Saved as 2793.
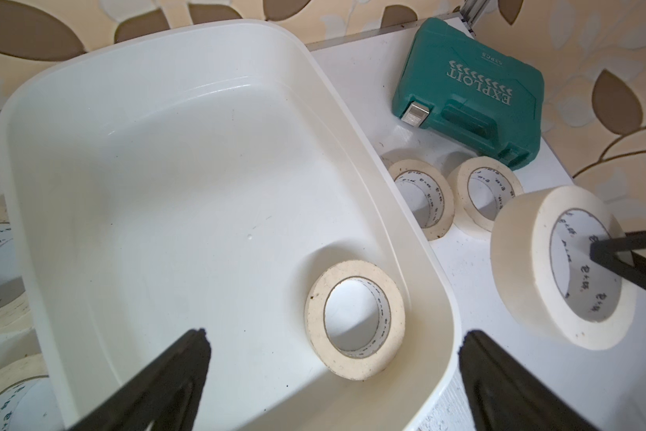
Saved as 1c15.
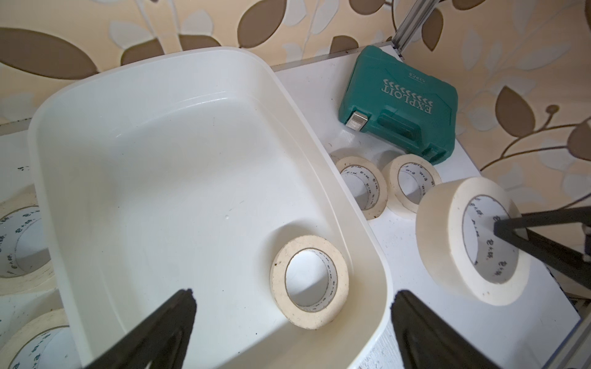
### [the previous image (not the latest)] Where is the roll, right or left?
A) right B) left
A

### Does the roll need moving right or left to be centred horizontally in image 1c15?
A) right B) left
B

